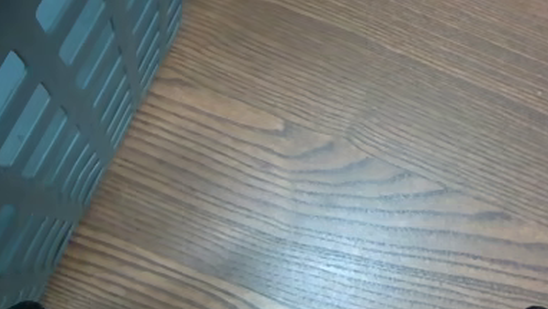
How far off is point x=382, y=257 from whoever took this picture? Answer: Approximately 13.1 in.
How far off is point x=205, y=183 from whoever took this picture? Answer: Approximately 12.9 in.
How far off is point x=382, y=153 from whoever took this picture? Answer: Approximately 13.8 in.
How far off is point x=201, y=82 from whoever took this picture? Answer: Approximately 13.6 in.
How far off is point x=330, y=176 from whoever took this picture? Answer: Approximately 13.5 in.
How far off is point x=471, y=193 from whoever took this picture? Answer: Approximately 13.9 in.
